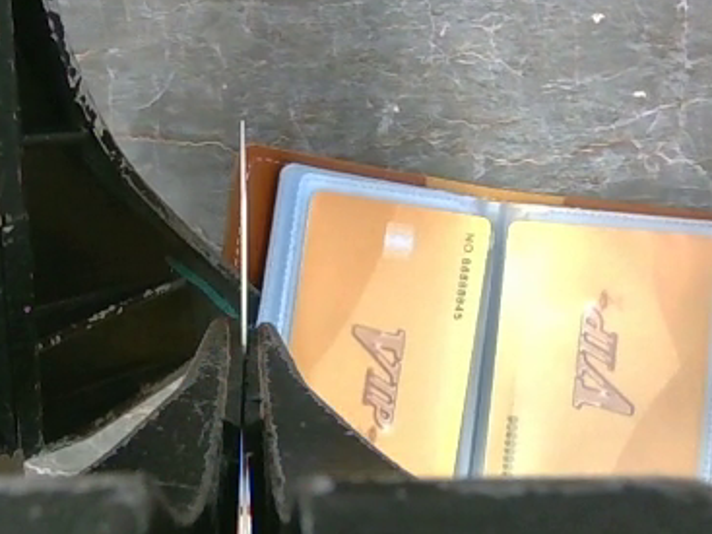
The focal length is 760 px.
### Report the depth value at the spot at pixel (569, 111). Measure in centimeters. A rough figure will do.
Close to 23 cm.

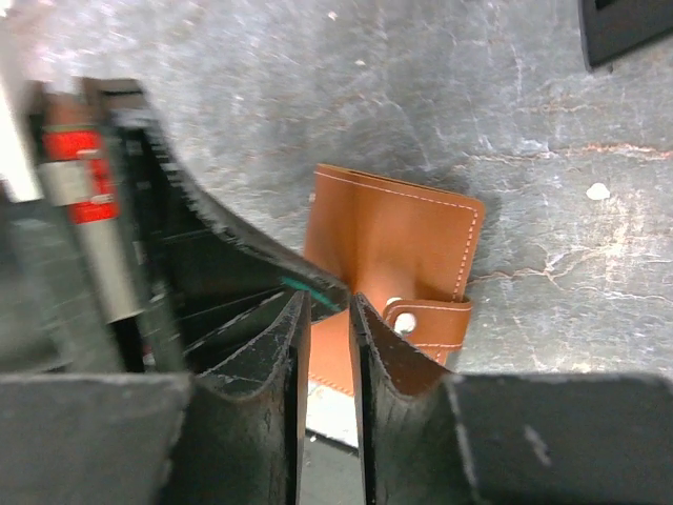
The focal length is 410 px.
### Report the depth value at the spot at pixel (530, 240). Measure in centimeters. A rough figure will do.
Close to 17 cm.

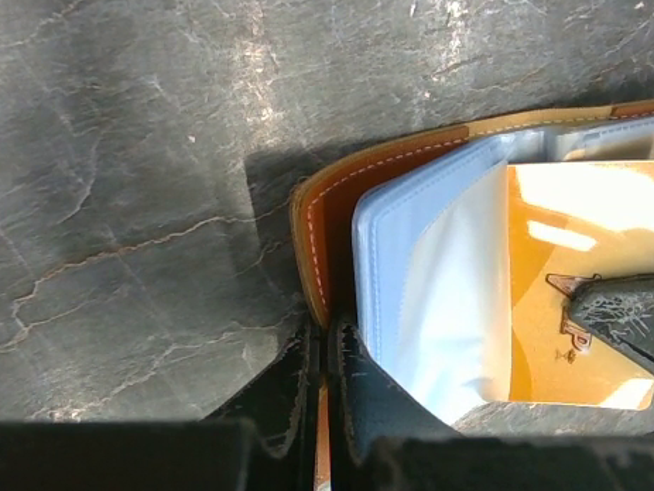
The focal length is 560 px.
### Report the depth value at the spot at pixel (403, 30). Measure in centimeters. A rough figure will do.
Close to 13 cm.

